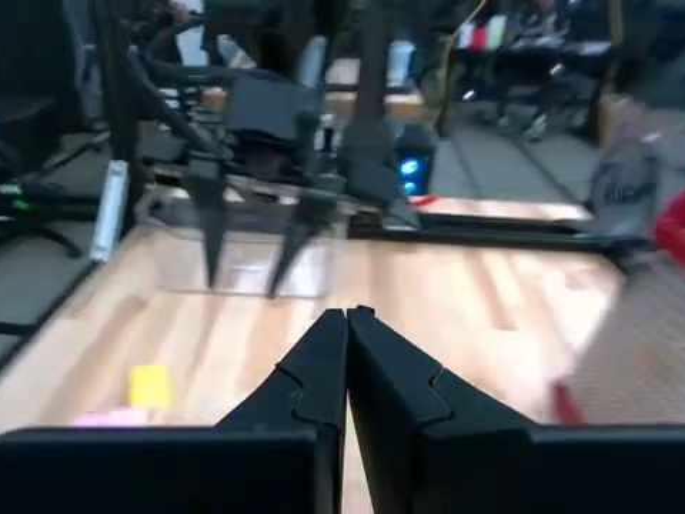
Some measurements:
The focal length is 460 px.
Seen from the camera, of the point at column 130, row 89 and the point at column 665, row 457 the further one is the point at column 130, row 89.
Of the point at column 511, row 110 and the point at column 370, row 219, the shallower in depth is the point at column 370, row 219.
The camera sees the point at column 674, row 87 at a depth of 151.1 inches.
